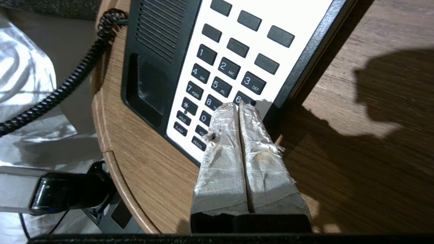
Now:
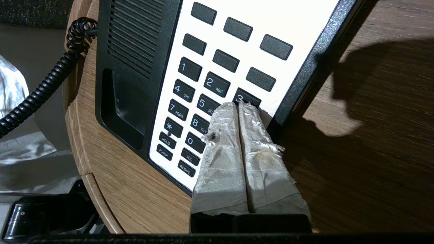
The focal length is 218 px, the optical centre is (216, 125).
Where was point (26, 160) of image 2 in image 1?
[50, 140]
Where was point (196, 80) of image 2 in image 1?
[212, 64]
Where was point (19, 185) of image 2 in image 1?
[42, 163]
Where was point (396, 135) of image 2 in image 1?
[386, 119]
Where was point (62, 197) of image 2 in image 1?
[81, 177]
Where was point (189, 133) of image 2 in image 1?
[203, 111]
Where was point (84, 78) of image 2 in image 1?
[110, 64]
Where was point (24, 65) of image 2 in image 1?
[53, 52]
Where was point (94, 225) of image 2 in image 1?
[109, 205]
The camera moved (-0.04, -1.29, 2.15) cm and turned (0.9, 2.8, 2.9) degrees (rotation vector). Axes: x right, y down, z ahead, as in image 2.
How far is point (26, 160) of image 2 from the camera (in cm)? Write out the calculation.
In image 1: (50, 140)
Lens distortion: small
Without the rotation = (50, 140) rotated by (-0.9, -2.8, -2.9) degrees = (33, 153)
Parallax in x = 33 − 26 = 7 px, too small to triangulate
Depth ≈ 49.4 cm
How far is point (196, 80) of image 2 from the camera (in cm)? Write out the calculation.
In image 1: (212, 64)
Lens distortion: small
Without the rotation = (212, 64) rotated by (-0.9, -2.8, -2.9) degrees = (198, 68)
Parallax in y = 68 − 80 = -12 px
Pixels from centre = 68 − 125 = -57 px
Depth = (focal length × move down − pixels from centre × move ahead) ÷ parallax = (218 × (-1.29) − (-57) × 2.15) ÷ (-12) = (-281.22 − (-122.55)) ÷ (-12) = -158.67 ÷ (-12) = 13.2 cm
